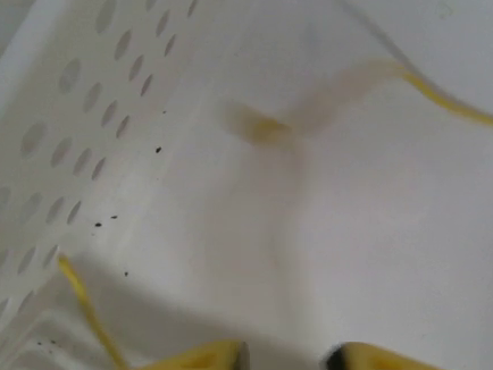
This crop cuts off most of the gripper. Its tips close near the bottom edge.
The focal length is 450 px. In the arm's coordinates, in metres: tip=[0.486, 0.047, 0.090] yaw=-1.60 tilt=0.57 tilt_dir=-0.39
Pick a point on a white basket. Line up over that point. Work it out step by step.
White basket: pixel (481, 252)
Going straight down, the gripper lands at: (248, 308)
Offset right in the image: about 0.092 m
Offset up in the image: about 0.020 m
Image right, in the arm's axes = (cos(yaw), sin(yaw)) = (cos(-1.60), sin(-1.60)) = (-0.029, -1.000)
Image up, in the arm's axes = (-sin(yaw), cos(yaw)) = (1.000, -0.029)
Move = offset right * image right + offset up * image up = 0.092 * (-0.029, -1.000) + 0.020 * (1.000, -0.029) = (0.017, -0.093) m
Target = tip + move = (0.486, 0.047) + (0.017, -0.093) = (0.503, -0.046) m
Distance to move = sqrt(0.017^2 + (-0.093)^2) = 0.095 m
Lined up before the move (within 0.02 m)? 0.095 >= 0.02, so no
